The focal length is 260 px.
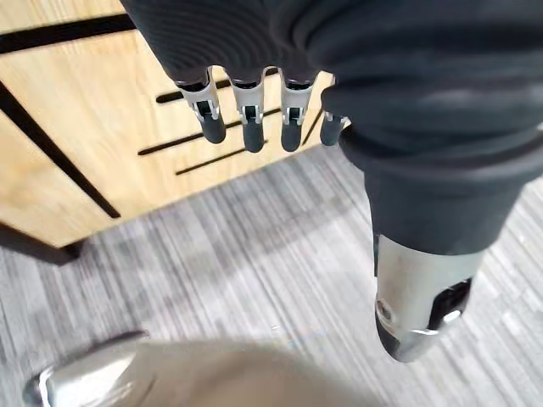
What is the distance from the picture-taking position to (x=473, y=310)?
729 millimetres

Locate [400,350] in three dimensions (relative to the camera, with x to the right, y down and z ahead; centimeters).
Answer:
(5.8, 6.6, 12.2)

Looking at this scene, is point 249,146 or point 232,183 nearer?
point 249,146

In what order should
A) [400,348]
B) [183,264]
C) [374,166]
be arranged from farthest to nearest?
[183,264] > [400,348] > [374,166]

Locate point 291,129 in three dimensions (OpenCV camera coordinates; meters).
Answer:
(0.008, -0.050, 0.156)

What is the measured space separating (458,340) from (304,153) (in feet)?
2.277

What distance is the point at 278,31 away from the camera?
0.197 ft

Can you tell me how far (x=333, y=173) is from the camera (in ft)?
2.795

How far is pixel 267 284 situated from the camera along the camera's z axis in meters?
0.666

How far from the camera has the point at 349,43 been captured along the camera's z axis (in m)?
0.049

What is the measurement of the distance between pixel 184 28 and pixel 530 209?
4.125ft

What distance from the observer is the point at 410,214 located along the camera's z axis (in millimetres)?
67

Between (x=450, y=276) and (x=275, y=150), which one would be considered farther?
(x=275, y=150)

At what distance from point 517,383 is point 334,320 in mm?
536

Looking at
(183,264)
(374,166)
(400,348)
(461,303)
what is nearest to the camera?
(374,166)

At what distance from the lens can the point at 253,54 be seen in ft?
0.252

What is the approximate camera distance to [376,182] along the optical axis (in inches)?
2.69

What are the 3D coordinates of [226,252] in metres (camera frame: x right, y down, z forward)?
(-0.140, 0.108, 0.680)

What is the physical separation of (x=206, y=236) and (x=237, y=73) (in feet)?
2.079

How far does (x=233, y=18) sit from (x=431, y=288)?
0.312 feet

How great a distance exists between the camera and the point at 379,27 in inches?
1.71

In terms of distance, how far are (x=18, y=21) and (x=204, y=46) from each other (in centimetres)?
23.8
